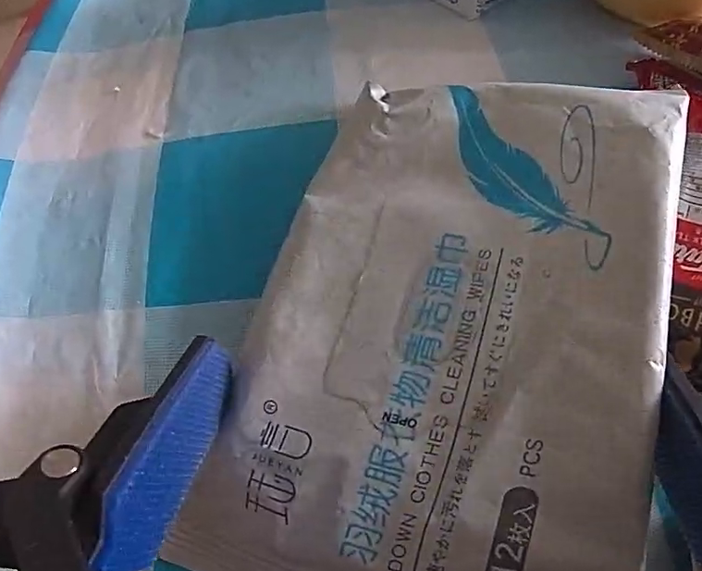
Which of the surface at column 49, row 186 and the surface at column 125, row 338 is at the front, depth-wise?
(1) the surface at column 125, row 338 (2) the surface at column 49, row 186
1
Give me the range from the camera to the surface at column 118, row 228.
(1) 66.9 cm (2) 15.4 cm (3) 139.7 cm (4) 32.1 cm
2
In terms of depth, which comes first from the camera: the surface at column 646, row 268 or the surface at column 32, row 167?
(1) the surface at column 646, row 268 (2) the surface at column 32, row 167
1
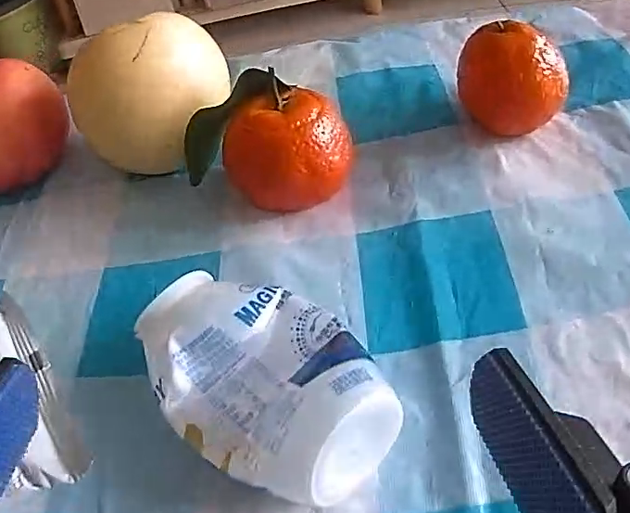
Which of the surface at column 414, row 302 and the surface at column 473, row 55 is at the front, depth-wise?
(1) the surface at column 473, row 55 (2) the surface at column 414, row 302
2
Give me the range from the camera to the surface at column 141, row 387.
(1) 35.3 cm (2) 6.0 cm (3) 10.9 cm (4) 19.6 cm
4
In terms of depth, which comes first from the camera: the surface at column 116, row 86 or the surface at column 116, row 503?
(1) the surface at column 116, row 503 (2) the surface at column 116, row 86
1
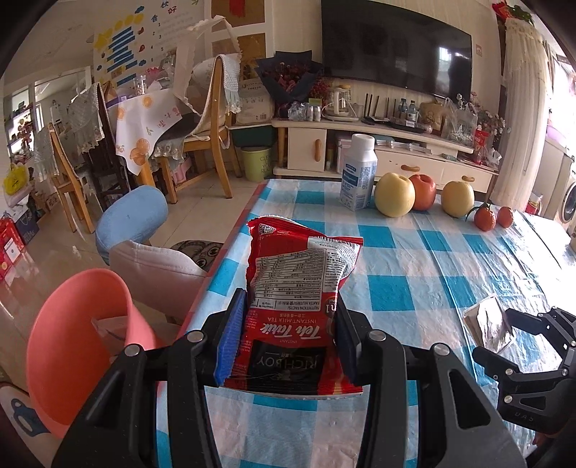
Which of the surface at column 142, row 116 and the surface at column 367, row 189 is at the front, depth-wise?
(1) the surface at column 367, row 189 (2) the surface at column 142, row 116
1
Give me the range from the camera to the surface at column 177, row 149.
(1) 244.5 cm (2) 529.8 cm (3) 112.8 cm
3
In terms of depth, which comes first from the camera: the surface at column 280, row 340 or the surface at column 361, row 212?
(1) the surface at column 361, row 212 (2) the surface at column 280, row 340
2
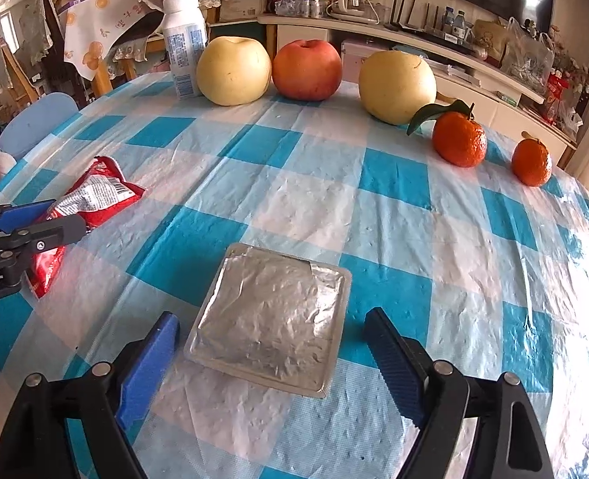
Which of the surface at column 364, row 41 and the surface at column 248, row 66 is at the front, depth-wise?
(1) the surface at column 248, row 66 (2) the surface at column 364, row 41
1
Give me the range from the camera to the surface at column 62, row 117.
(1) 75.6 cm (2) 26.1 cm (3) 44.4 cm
3
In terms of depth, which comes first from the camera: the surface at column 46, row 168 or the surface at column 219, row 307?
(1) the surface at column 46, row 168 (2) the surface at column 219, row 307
2
